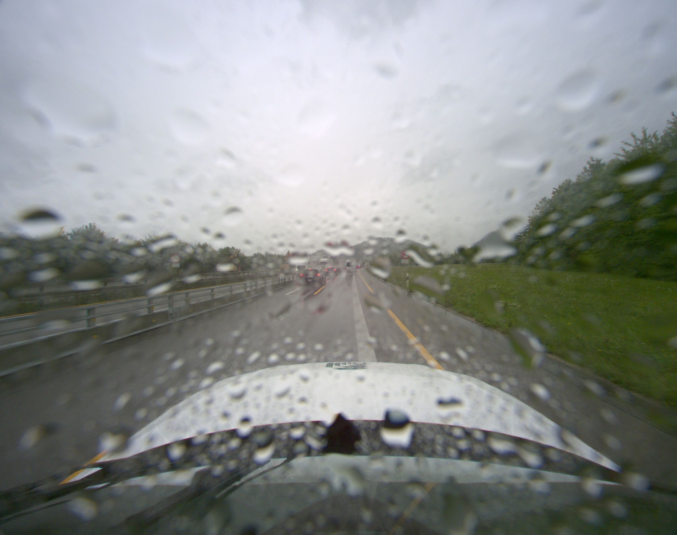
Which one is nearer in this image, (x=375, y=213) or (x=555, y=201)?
(x=375, y=213)

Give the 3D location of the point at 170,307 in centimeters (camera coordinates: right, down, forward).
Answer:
(-535, 126, 787)

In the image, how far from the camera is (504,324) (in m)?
6.15

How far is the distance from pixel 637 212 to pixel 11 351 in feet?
111

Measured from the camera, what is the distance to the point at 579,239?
87.5 feet

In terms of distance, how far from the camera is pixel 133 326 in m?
6.18

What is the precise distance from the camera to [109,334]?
5.33 m

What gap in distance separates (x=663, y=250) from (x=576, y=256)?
1159cm

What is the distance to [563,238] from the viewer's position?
99.7 ft

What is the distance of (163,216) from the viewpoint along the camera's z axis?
19.5 metres

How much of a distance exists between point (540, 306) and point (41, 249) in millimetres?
49360

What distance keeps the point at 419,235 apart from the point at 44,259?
43910mm

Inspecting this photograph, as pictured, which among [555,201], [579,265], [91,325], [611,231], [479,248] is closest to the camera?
[91,325]

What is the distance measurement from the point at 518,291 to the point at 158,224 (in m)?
24.4

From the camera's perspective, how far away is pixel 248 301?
12.6 m

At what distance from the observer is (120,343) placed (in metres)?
6.23

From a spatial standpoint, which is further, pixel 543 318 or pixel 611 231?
pixel 611 231

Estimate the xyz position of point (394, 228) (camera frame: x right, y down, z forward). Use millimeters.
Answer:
(4155, -2948, 20459)

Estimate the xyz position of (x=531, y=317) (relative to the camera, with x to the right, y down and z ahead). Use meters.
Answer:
(5.32, 1.44, 7.18)

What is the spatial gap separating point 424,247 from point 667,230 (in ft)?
48.5

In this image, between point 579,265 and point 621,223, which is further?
point 579,265

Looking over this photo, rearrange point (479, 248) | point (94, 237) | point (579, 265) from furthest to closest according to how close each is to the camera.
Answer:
point (479, 248), point (94, 237), point (579, 265)

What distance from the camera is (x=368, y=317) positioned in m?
7.57
